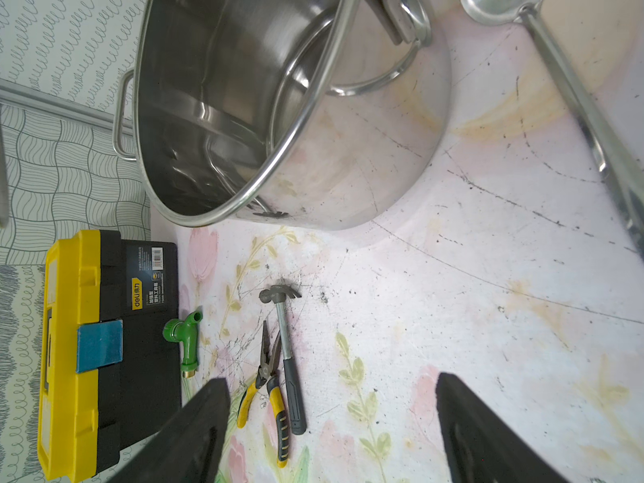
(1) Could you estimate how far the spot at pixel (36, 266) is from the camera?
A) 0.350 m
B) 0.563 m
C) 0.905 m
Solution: B
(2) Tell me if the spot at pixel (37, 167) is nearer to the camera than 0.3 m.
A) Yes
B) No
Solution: B
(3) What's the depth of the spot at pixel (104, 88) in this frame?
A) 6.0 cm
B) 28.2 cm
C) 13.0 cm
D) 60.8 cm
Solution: D
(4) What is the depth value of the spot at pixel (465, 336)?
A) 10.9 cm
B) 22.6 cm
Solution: B
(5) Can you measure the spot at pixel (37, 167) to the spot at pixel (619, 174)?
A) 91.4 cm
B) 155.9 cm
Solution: A
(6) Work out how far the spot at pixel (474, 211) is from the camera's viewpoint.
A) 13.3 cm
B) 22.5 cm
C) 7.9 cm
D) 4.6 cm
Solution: B
